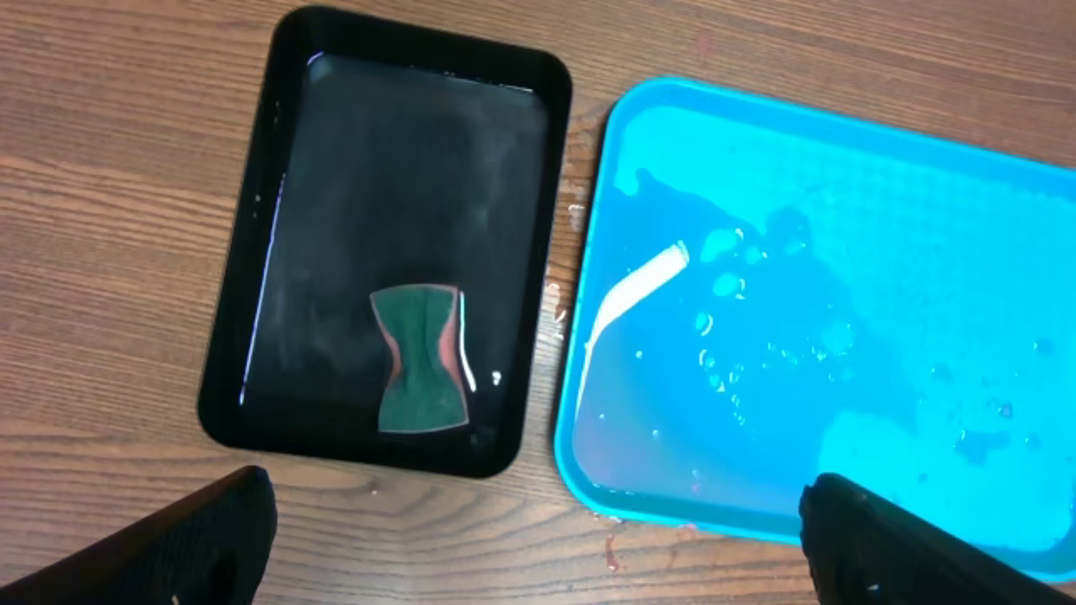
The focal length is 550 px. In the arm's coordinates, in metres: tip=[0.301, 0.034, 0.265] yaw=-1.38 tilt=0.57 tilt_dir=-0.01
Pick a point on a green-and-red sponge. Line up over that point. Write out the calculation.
Green-and-red sponge: at (421, 357)
Where the gripper would land: (486, 395)
Error right in the picture ≈ -0.041 m
Error up in the picture ≈ 0.024 m
Picture right, in the arm's axes = (cos(yaw), sin(yaw)) = (cos(-1.38), sin(-1.38)) = (0.190, -0.982)
Picture up, in the arm's axes = (-sin(yaw), cos(yaw)) = (0.982, 0.190)
Move = error right × picture right + error up × picture up = -0.041 × (0.190, -0.982) + 0.024 × (0.982, 0.190) = (0.016, 0.045) m
Target = tip + move = (0.301, 0.034) + (0.016, 0.045) = (0.317, 0.079) m
Distance to move = √(0.016² + 0.045²) = 0.048 m
Lined up before the move (within 0.02 m)? 0.048 ≥ 0.02, so no
